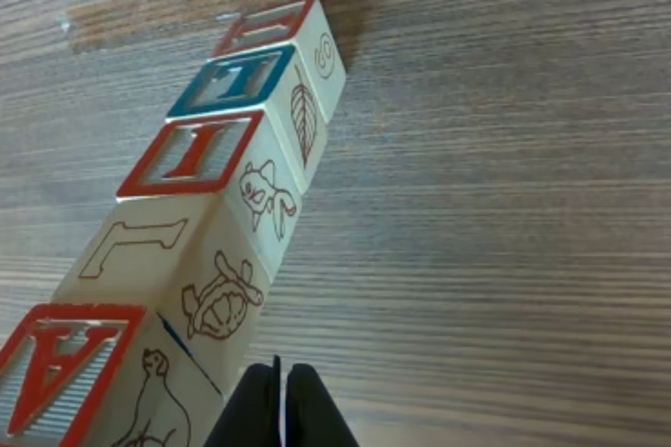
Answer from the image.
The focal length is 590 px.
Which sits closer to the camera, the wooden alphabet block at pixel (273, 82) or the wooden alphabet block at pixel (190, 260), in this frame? wooden alphabet block at pixel (190, 260)
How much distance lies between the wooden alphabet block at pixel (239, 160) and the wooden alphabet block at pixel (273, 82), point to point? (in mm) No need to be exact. 30
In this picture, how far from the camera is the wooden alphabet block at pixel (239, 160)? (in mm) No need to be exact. 128
